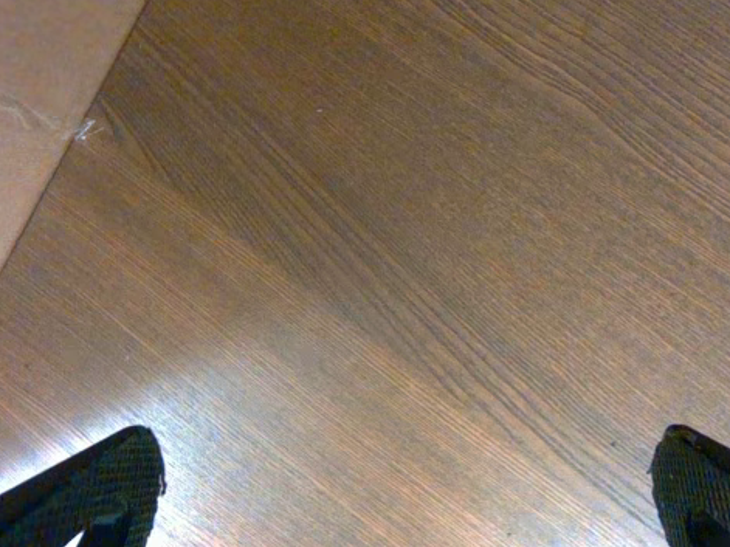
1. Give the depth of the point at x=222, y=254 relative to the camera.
0.326 meters
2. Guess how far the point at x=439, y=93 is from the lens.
0.282 meters
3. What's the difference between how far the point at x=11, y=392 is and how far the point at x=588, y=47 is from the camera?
0.120 meters
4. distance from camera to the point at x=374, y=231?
0.298 meters
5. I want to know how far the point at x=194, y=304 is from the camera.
0.334 meters
